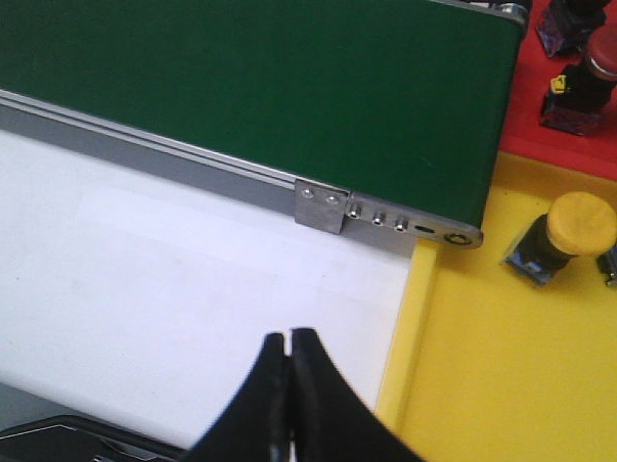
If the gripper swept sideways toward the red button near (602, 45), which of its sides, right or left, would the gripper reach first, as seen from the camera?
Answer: Left
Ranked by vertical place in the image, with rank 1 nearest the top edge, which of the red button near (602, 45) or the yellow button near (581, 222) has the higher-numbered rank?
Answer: The yellow button
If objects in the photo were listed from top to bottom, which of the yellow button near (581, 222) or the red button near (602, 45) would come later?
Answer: The yellow button
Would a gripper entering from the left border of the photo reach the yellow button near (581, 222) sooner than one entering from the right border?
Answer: No
